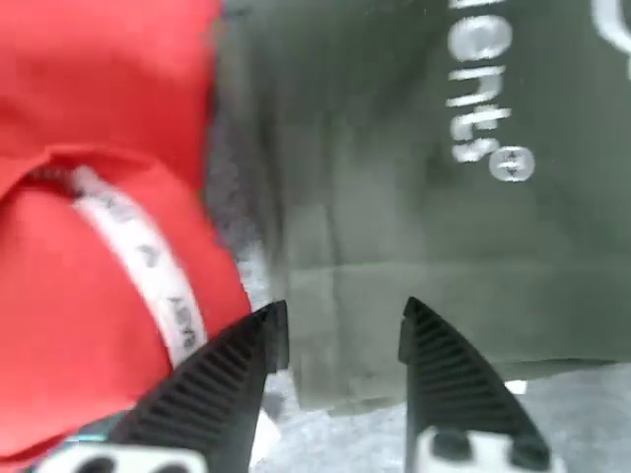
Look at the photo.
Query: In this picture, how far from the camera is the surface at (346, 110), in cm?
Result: 14.9 centimetres
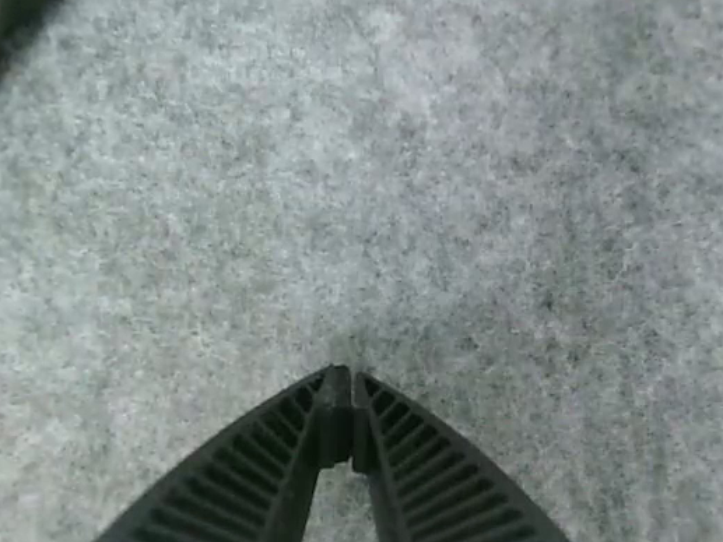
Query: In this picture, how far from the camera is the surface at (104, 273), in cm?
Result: 14.1 centimetres
